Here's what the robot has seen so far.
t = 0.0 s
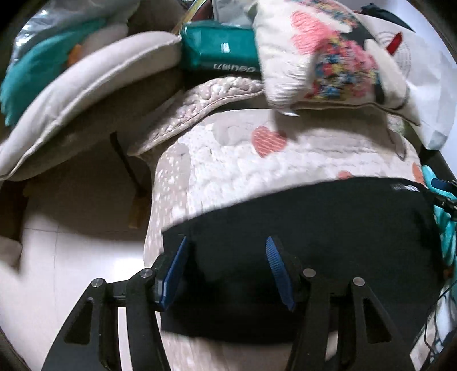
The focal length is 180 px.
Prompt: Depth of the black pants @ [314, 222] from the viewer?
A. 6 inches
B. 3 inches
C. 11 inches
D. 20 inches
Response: A

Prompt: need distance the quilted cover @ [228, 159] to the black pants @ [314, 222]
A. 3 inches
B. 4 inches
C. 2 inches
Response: B

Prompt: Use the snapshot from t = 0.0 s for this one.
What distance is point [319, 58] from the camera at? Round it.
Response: 5 inches

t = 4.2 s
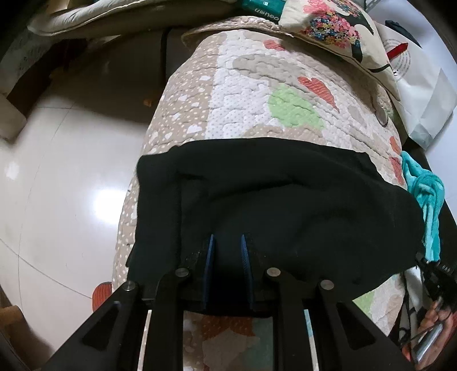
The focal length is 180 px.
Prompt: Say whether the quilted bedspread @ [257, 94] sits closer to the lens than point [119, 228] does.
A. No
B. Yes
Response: A

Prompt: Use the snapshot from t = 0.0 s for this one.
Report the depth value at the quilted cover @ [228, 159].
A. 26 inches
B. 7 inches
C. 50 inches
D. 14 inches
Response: B

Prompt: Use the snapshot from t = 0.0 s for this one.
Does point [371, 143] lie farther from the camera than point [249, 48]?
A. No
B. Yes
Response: B

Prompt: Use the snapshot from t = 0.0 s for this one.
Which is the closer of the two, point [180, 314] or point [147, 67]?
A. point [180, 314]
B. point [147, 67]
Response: A

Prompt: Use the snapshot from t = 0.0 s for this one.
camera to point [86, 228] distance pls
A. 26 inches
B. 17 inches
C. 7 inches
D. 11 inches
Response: B

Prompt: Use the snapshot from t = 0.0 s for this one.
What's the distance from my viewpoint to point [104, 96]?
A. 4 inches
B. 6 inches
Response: B

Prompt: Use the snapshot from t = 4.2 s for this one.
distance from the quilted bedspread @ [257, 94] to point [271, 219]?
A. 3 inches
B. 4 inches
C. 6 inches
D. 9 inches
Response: C

